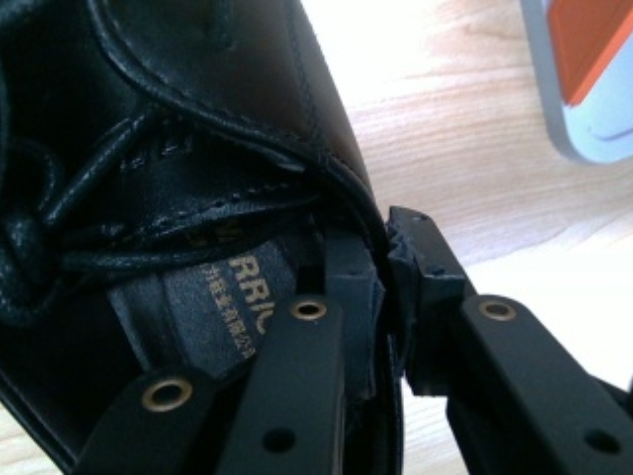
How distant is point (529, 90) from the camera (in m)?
0.179

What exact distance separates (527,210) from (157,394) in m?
0.179

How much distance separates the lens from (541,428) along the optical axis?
0.166 ft

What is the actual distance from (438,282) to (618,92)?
160mm

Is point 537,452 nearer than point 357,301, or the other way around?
point 537,452

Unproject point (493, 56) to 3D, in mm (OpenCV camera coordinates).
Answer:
(73, -75, 174)

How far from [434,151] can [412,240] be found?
0.097 metres

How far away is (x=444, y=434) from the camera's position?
21.1 cm

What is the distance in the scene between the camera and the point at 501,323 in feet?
0.234

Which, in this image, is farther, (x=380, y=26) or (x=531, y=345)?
(x=380, y=26)

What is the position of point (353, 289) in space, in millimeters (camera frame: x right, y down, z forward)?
(7, 10, 81)

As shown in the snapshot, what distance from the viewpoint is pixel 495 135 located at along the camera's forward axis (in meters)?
0.182

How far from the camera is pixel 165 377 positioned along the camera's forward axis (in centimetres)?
6.5

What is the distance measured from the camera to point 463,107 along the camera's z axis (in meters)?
0.177

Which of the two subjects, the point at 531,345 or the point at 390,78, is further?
the point at 390,78

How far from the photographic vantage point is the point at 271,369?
0.205 feet

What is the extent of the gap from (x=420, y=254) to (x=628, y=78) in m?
0.159
